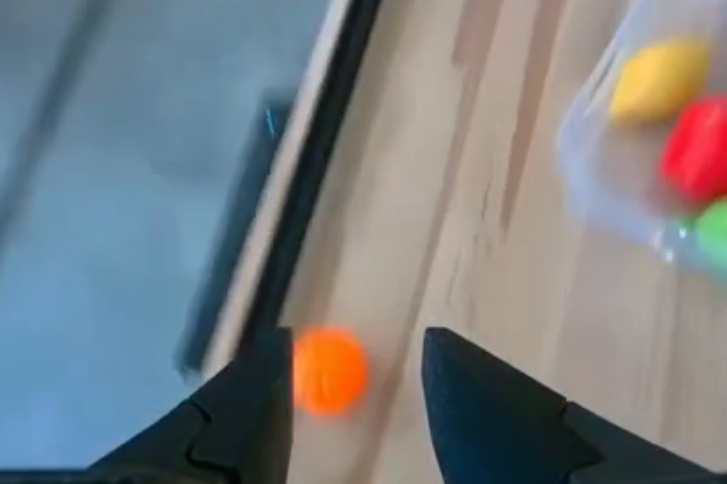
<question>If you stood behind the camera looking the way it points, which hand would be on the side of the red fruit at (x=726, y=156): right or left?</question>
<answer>right</answer>
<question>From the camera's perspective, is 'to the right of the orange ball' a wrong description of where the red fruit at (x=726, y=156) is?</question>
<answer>no</answer>
